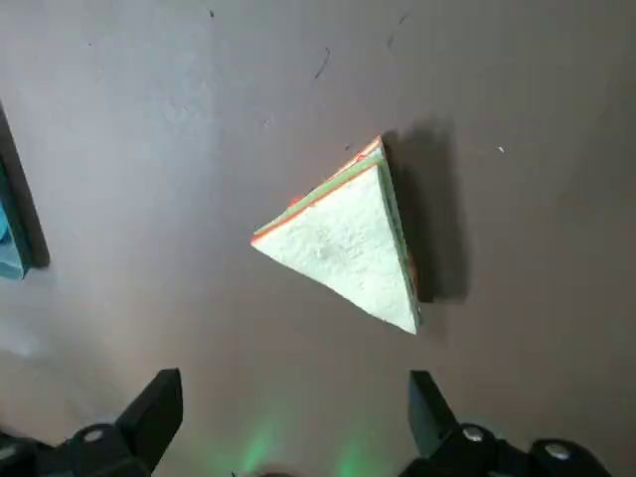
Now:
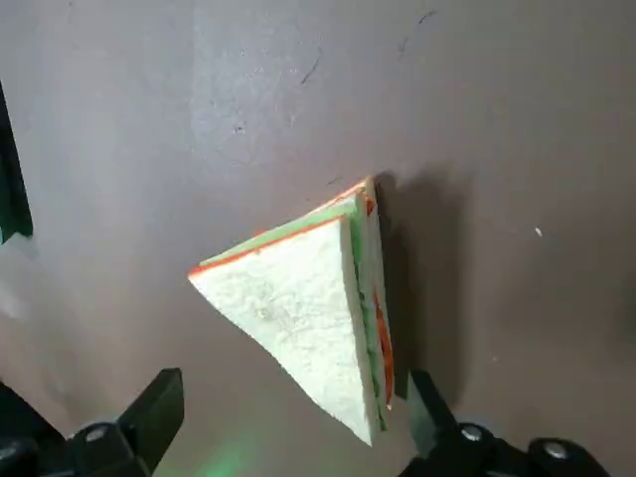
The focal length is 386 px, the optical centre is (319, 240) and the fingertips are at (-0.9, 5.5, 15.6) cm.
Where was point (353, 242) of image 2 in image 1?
[383, 182]
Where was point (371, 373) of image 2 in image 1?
[409, 277]
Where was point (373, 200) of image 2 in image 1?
[384, 152]
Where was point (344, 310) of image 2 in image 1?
[386, 231]
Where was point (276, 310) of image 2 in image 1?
[332, 247]
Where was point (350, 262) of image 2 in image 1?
[384, 196]
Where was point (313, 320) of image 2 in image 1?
[363, 246]
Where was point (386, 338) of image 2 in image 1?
[409, 253]
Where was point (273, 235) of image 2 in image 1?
[323, 189]
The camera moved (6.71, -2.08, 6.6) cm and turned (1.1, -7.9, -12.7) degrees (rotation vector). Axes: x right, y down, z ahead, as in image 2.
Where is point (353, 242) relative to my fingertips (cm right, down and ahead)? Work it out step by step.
Same point in image 1: (383, 182)
Lens distortion: small
Without the rotation = (383, 182) rotated by (-1.1, 7.9, 12.7) degrees = (450, 210)
Disparity in x = 450 - 353 = 97 px
Pixels from centre = 450 - 319 = 131 px
Depth = (focal length · move right - pixels from centre · move ahead) / disparity = (386 · 6.71 - 131 · 6.6) / 97 = (2590.06 - 864.6) / 97 = 1725.46 / 97 = 17.8 cm
Right of the camera = (x - centre x) · depth / focal length = (353 - 319) · 17.8 / 386 = 1.6 cm
Down from the camera = (y - centre y) · depth / focal length = (242 - 240) · 17.8 / 386 = 0.1 cm
Offset = (right, down, depth) - fingertips = (1.6, 0.1, 17.8) - (-0.9, 5.5, 15.6) = (2.5, -5.4, 2.2) cm
Would closing now pinch that exact spot? no
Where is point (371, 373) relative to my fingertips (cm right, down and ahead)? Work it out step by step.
Same point in image 1: (409, 277)
Lens distortion: small
Without the rotation = (409, 277) rotated by (-1.1, 7.9, 12.7) degrees = (455, 312)
Disparity in x = 455 - 371 = 84 px
Pixels from centre = 455 - 319 = 136 px
Depth = (focal length · move right - pixels from centre · move ahead) / disparity = (386 · 6.71 - 136 · 6.6) / 84 = (2590.06 - 897.6) / 84 = 1692.46 / 84 = 20.1 cm
Right of the camera = (x - centre x) · depth / focal length = (371 - 319) · 20.1 / 386 = 2.7 cm
Down from the camera = (y - centre y) · depth / focal length = (373 - 240) · 20.1 / 386 = 6.9 cm
Offset = (right, down, depth) - fingertips = (2.7, 6.9, 20.1) - (-0.9, 5.5, 15.6) = (3.6, 1.4, 4.5) cm
Would closing now pinch that exact spot? no
